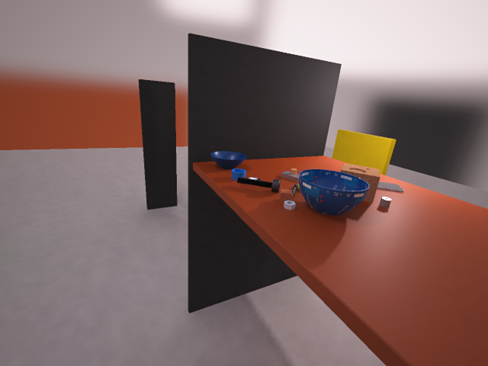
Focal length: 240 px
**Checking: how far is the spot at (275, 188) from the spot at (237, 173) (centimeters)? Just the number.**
14.5

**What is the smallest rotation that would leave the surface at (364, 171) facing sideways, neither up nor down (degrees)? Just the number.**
85

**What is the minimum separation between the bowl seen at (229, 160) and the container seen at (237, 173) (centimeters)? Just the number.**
4.2

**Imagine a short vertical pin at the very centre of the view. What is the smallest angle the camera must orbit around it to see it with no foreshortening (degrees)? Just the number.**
20

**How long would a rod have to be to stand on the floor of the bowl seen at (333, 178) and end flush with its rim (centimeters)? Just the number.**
7.8

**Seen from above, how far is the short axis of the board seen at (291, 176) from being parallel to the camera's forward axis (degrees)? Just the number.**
45

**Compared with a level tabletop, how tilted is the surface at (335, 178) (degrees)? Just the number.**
81

